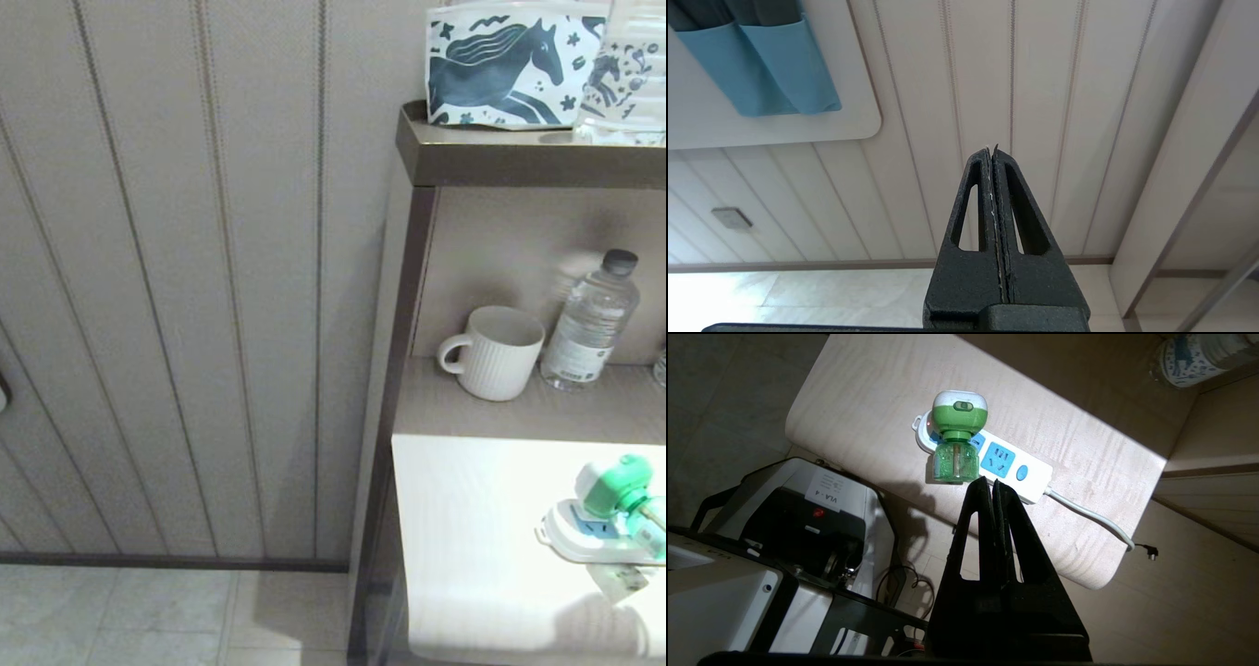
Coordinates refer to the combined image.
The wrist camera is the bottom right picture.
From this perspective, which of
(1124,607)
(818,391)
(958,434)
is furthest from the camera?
(1124,607)

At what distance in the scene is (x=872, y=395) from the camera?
38.7 cm

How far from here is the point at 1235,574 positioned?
1.470m

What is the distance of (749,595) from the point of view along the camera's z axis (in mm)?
419

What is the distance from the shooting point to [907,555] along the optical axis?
3.976 ft

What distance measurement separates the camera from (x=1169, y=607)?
1.443 metres

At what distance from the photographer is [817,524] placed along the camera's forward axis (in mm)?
930

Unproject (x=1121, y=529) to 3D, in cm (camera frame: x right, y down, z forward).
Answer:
(22.5, 4.2, 42.0)

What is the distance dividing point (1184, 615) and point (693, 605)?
1.848 meters

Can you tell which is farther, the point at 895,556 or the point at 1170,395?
the point at 895,556

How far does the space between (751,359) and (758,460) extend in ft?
1.297

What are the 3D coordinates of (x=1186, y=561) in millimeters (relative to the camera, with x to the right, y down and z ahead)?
(1104, 312, 1447)

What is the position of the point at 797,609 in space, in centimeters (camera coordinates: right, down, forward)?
(-25.3, 16.9, 44.6)

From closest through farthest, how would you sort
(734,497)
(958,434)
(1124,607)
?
(958,434), (734,497), (1124,607)

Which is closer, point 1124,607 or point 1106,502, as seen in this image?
point 1106,502

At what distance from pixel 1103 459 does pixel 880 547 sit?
2.453 ft

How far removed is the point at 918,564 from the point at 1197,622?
1422mm

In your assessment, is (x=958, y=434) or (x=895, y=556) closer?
(x=958, y=434)

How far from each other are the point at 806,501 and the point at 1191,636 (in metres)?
1.839

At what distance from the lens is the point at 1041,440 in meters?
0.406

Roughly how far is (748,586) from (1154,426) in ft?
2.039

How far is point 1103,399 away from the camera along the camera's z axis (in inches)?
16.47

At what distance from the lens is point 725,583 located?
0.353m
